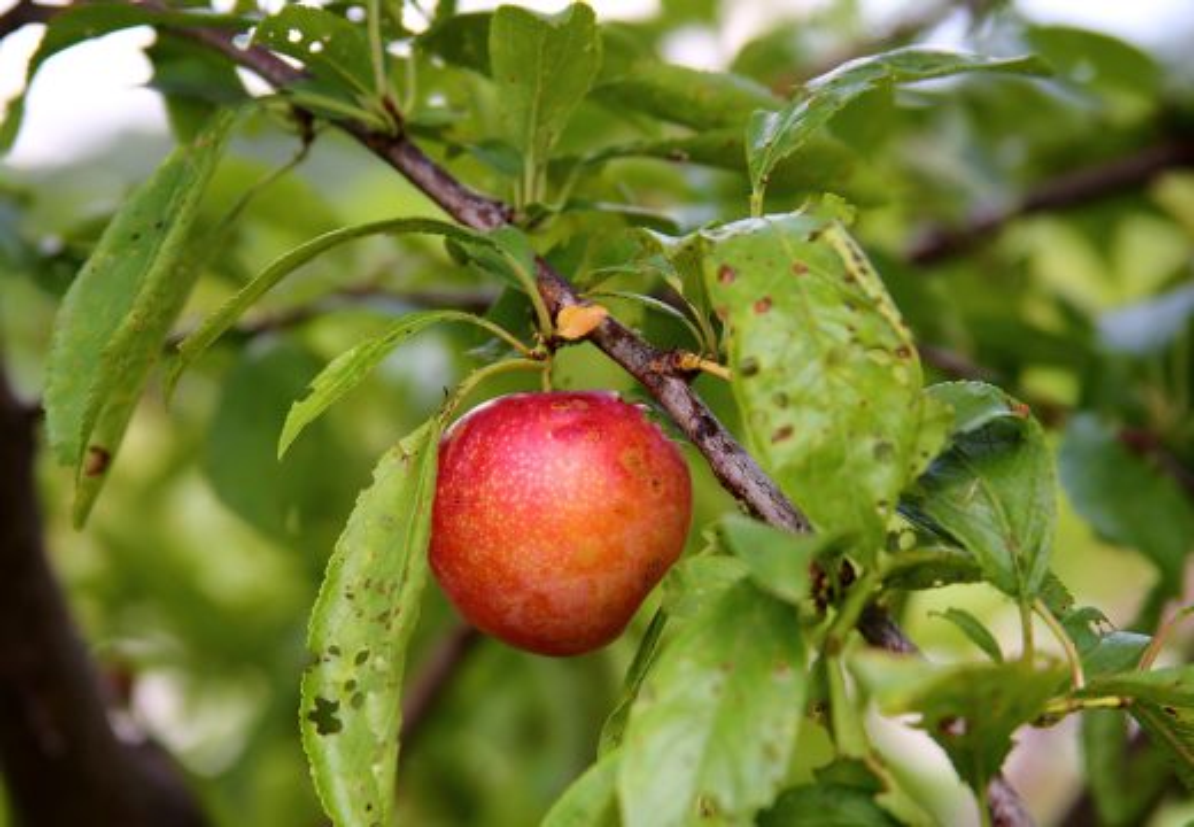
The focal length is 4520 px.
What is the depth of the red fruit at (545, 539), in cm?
78.2
